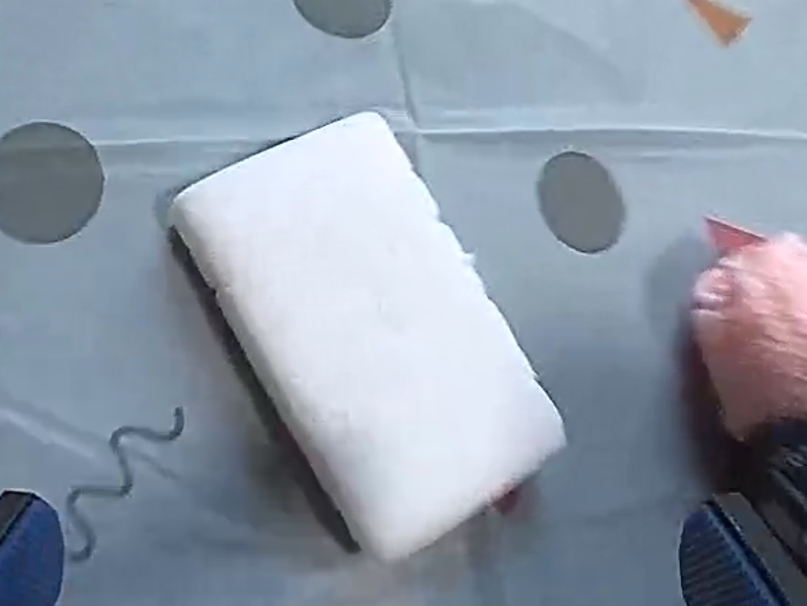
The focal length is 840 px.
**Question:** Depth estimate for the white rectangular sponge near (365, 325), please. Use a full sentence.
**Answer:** From the lens, the white rectangular sponge near (365, 325) is about 7.5 inches away.

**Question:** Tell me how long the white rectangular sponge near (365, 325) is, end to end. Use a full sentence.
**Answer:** The actual length of the white rectangular sponge near (365, 325) is close to 3.8 inches.

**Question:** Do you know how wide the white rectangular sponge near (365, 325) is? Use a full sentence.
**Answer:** From the image, the width of the white rectangular sponge near (365, 325) is estimated at 2.3 inches.

